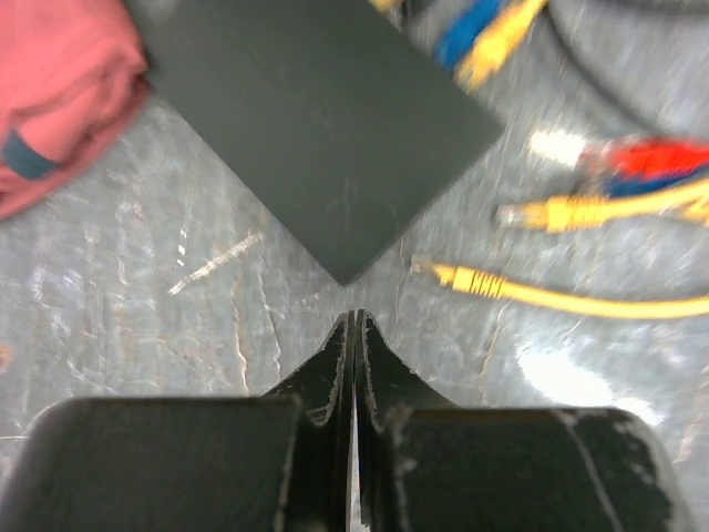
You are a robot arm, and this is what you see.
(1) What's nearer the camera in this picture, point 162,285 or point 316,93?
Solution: Point 316,93.
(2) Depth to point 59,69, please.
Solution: ~21.5 cm.
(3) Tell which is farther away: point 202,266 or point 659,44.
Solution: Point 202,266.
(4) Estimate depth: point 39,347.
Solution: ~27.5 cm.
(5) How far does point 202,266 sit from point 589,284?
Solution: ~20.0 cm.
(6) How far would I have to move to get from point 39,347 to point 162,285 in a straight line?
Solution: ~10.2 cm.
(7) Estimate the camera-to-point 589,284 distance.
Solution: ~19.9 cm.
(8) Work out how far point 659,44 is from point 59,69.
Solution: ~28.2 cm.
